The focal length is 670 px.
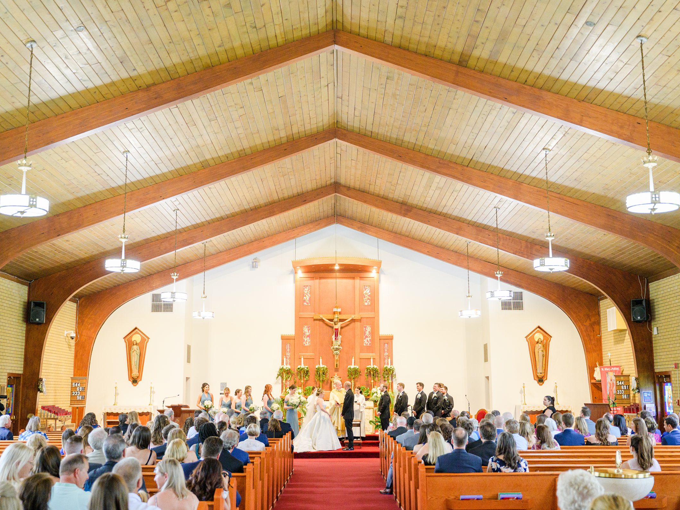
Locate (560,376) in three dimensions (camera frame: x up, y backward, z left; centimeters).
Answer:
(-304, -1699, -553)

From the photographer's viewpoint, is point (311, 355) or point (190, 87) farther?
point (311, 355)

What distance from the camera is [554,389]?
1688 centimetres

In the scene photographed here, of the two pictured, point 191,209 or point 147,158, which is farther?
point 191,209

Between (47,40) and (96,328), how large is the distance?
11.2 metres

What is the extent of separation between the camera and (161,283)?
17.1 m

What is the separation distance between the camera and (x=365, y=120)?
11265mm

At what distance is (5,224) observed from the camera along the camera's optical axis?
428 inches

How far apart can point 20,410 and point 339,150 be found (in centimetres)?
843

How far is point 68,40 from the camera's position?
700 cm

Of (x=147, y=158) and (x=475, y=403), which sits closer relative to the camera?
(x=147, y=158)

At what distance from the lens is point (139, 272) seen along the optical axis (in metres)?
16.8

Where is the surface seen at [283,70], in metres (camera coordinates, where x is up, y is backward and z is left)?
(2.60, -9.43, 0.79)

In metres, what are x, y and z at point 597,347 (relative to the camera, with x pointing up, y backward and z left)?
(-2.29, -16.81, -6.37)

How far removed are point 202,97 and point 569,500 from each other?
7702mm

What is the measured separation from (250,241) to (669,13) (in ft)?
41.0

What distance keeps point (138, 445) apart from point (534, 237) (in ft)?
34.3

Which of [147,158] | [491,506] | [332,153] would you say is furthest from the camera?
[332,153]

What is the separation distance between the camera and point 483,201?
42.6 ft

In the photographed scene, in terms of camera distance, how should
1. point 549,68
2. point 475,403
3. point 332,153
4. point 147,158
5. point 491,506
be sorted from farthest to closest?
1. point 475,403
2. point 332,153
3. point 147,158
4. point 549,68
5. point 491,506

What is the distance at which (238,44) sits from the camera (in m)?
8.45

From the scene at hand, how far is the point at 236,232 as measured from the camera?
639 inches

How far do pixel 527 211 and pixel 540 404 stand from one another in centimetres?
639
